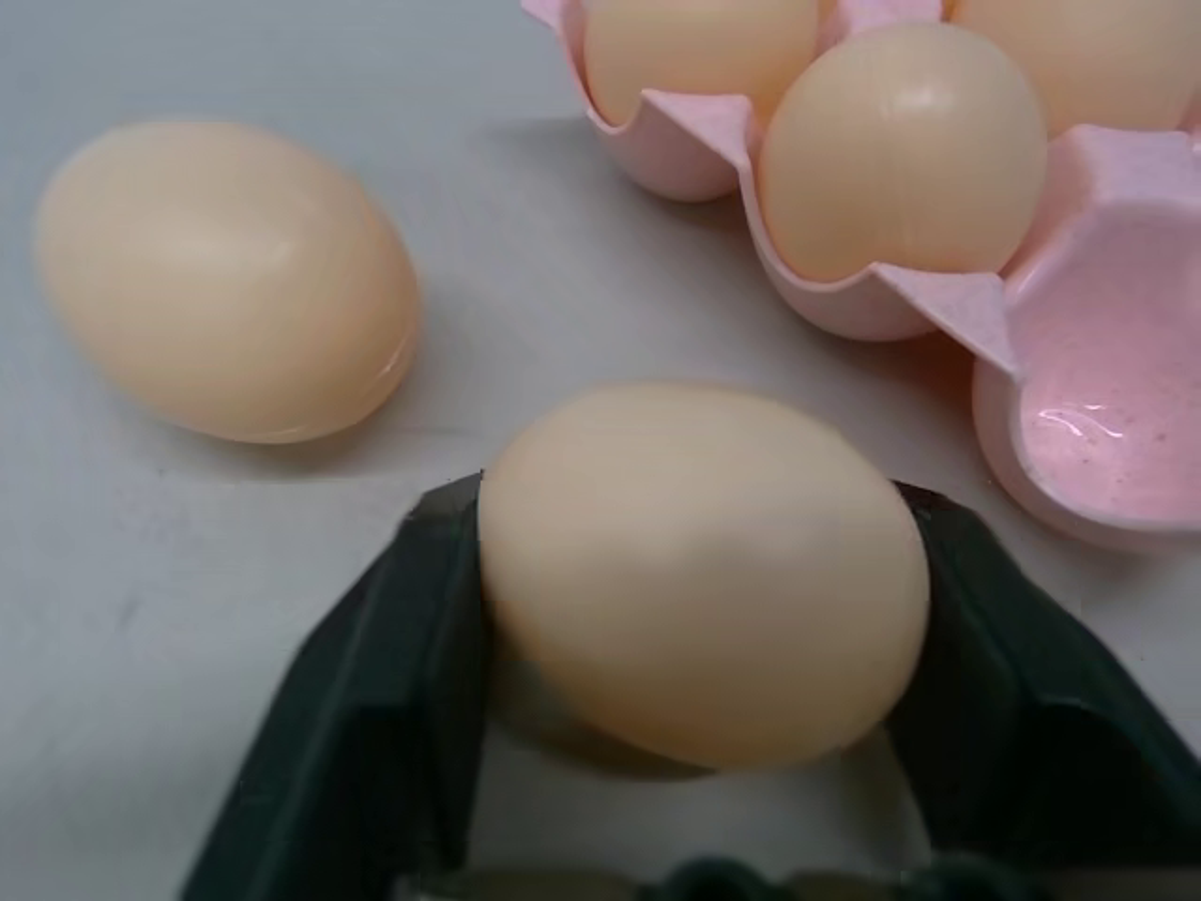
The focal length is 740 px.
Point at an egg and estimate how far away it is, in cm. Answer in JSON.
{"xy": [228, 273], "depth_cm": 7.5}
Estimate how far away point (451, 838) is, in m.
0.066
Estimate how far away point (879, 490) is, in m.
0.073
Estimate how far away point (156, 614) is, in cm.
8.6
